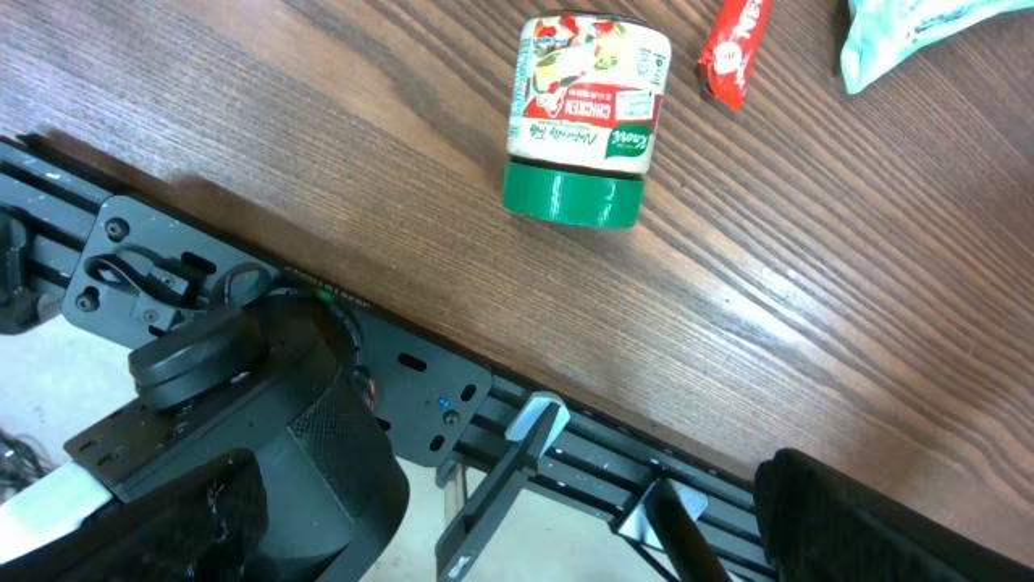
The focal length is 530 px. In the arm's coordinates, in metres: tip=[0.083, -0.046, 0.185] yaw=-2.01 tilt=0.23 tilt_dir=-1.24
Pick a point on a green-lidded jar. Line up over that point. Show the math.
Green-lidded jar: at (593, 57)
Where the gripper would land: (457, 244)
Gap right in the image ≈ 0.053 m
Gap up in the image ≈ 0.088 m
Image right, in the arm's axes = (cos(yaw), sin(yaw)) = (cos(-2.01), sin(-2.01)) = (-0.425, -0.905)
Image up, in the arm's axes = (-sin(yaw), cos(yaw)) = (0.905, -0.425)
Move = gap right * image right + gap up * image up = 0.053 * (-0.425, -0.905) + 0.088 * (0.905, -0.425) = (0.057, -0.085) m
Goal = tip + move = (0.083, -0.046) + (0.057, -0.085) = (0.140, -0.131) m
Distance to move = sqrt(0.057^2 + (-0.085)^2) = 0.102 m
Lined up before the move (within 0.02 m)? 0.102 >= 0.02, so no
